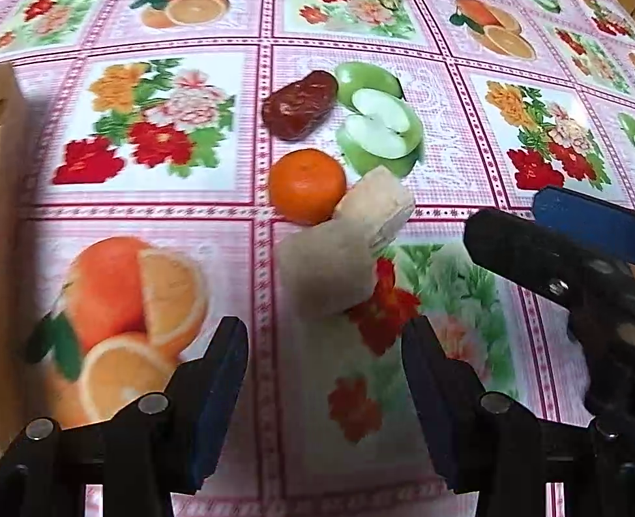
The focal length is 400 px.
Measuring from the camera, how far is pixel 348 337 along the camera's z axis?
6.18 inches

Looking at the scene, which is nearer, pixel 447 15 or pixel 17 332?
pixel 17 332

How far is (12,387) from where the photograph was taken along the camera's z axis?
113 millimetres

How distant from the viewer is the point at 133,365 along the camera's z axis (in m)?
0.140

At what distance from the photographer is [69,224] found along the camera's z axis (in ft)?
0.522

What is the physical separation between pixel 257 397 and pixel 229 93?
0.154m

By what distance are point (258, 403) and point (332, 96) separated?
0.472 feet

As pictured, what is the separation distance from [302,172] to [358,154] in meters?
0.050

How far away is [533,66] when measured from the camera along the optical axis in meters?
0.258

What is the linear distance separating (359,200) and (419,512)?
0.410ft

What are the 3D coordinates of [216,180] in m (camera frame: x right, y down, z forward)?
(-0.046, -0.035, 0.178)

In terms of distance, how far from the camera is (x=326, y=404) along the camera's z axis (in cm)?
14.5

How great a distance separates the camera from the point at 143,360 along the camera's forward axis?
14.2 centimetres

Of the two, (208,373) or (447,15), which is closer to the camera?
(208,373)

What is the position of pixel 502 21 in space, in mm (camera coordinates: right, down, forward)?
(165, -206, 282)

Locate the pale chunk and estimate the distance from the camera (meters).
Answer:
(321, 269), 0.133 meters

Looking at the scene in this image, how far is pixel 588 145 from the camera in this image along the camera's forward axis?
22.8cm

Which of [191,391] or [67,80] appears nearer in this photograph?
[191,391]
